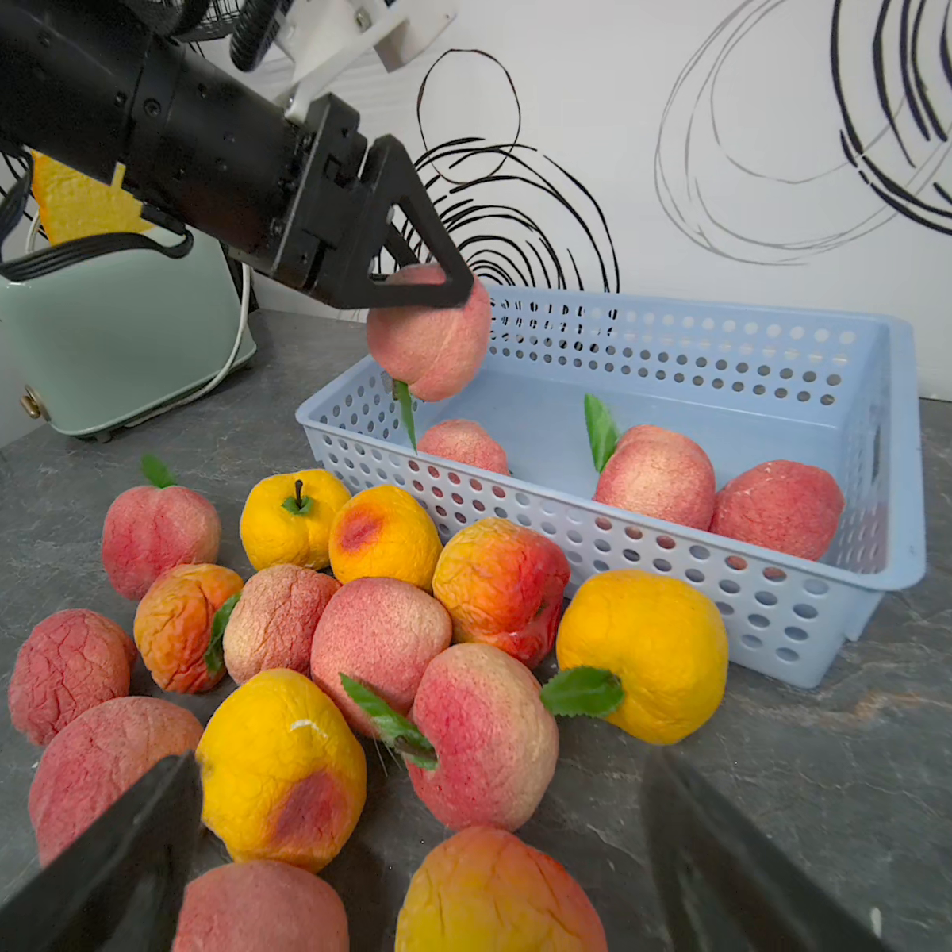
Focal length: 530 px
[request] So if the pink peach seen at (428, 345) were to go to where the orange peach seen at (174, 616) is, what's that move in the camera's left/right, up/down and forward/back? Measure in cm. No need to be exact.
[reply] left 14 centimetres, then down 13 centimetres, then forward 1 centimetre
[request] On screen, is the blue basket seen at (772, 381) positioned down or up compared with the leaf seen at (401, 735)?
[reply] up
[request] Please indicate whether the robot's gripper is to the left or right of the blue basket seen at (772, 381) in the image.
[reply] left
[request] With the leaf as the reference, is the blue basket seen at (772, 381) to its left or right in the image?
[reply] right
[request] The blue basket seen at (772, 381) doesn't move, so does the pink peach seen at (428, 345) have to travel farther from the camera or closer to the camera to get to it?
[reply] farther
